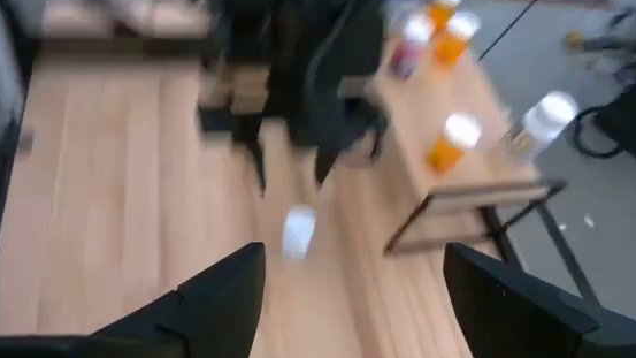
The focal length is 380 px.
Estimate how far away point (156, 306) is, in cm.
6.7
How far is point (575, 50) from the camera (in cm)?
253.3
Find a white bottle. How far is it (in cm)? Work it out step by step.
Pixel: (535, 132)
Edges: (527, 111), (555, 137)
Size in the image = √((555 − 527)² + (137 − 111)²) = 38 px
Real size ≈ 4.7 cm
Depth = focal length × real size ÷ size in the image = 380 × 4.7 ÷ 38 = 47.0 cm
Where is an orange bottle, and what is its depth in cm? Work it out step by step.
Pixel: (458, 139)
Edges: (439, 172), (470, 117)
Size in the image = √((470 − 439)² + (172 − 117)²) = 63 px
Real size ≈ 7.8 cm
Depth = focal length × real size ÷ size in the image = 380 × 7.8 ÷ 63 = 47.0 cm
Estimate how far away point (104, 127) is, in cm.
59.5
